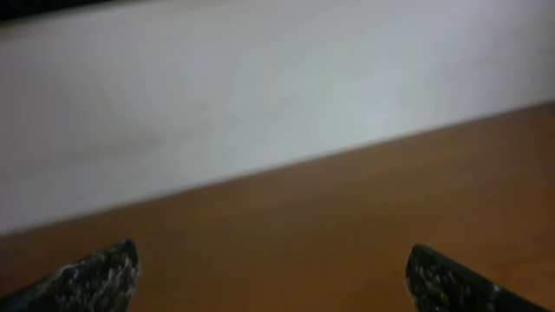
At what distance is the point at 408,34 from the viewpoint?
598mm

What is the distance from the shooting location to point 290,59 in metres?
0.579

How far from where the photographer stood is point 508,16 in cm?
61.9

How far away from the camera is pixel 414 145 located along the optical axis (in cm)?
63.5

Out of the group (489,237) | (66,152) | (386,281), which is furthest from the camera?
(66,152)

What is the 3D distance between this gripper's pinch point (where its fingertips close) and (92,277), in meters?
0.052

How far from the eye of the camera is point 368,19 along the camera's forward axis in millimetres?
575

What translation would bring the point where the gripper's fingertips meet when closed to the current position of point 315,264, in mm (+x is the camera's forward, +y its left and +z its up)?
(270, -49, -107)

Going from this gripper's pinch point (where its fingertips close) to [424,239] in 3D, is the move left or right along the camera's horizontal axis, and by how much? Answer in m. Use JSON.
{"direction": "right", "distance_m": 0.193}

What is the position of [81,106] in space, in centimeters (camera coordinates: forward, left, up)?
(54.9, 38.7, 9.9)

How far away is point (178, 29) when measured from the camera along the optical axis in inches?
20.83

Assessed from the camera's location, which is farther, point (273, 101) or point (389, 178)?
point (273, 101)

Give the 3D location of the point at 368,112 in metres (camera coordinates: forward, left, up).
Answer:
(0.646, -0.207, 0.102)

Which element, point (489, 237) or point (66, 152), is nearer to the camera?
point (489, 237)

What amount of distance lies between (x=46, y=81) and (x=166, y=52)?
23.0 centimetres

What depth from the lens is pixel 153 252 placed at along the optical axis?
0.453 m

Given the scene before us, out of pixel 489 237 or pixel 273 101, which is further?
pixel 273 101

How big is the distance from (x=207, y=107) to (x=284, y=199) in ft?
0.814

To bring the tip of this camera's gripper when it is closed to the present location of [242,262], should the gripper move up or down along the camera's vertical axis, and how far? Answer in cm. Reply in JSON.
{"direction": "down", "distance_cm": 11.4}

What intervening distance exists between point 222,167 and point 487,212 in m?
0.490

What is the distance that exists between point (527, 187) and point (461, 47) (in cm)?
35.9

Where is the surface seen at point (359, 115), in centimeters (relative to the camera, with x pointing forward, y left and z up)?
(64.7, -18.7, 9.4)

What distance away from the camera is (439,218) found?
1.307 feet

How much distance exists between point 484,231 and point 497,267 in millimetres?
62

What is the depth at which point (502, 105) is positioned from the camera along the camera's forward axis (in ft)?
2.286

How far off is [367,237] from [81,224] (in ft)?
1.889

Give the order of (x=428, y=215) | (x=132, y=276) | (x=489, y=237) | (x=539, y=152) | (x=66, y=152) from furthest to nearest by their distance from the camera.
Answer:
(x=66, y=152), (x=539, y=152), (x=428, y=215), (x=489, y=237), (x=132, y=276)
